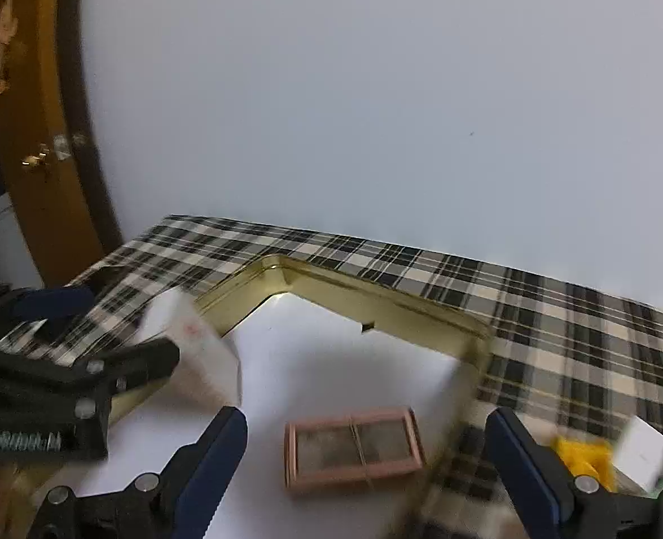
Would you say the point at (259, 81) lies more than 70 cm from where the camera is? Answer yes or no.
no

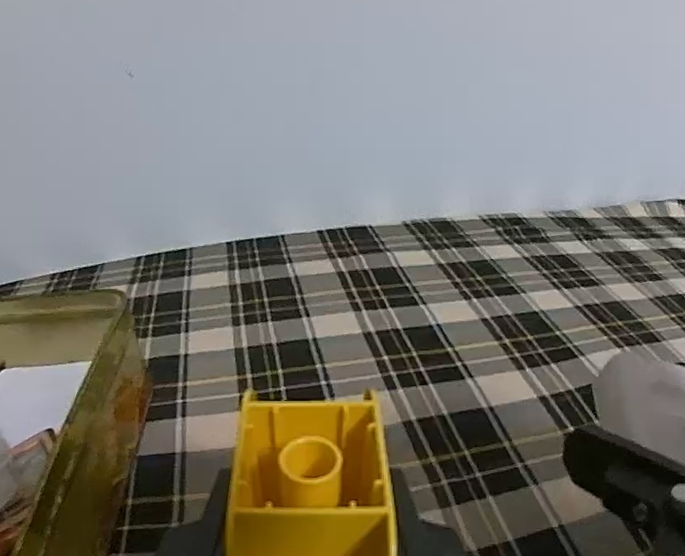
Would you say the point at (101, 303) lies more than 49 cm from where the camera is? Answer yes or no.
no

